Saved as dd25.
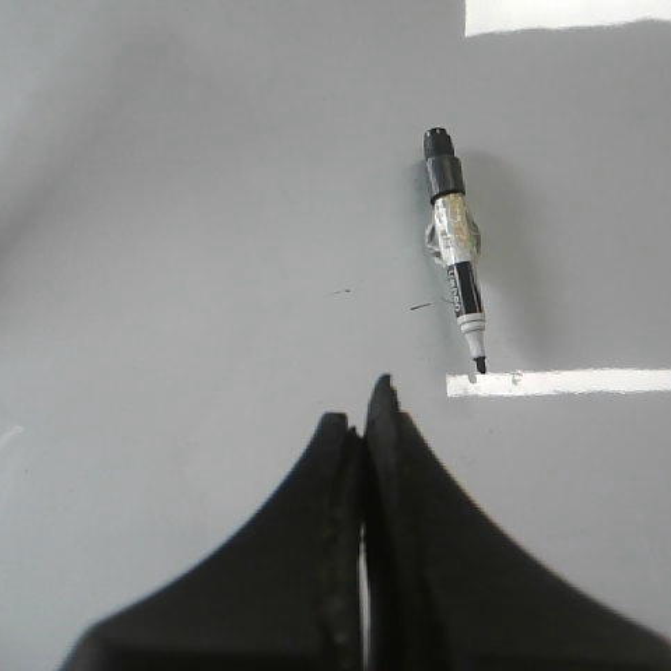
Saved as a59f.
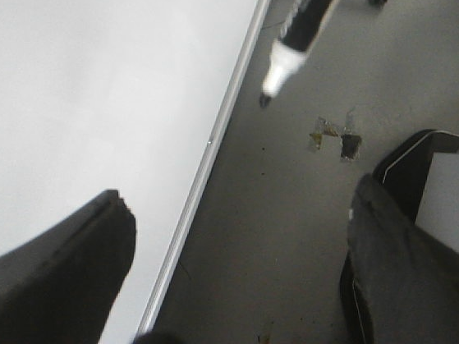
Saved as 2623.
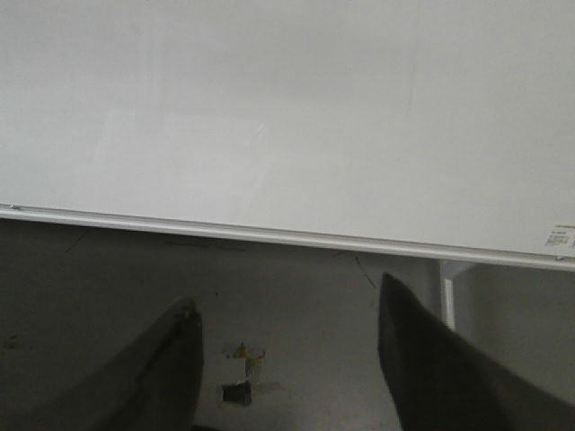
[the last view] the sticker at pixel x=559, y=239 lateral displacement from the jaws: 238mm right
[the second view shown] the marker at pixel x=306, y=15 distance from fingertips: 91mm
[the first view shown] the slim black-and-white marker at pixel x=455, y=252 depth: 358mm
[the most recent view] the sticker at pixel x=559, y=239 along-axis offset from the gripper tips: 251mm
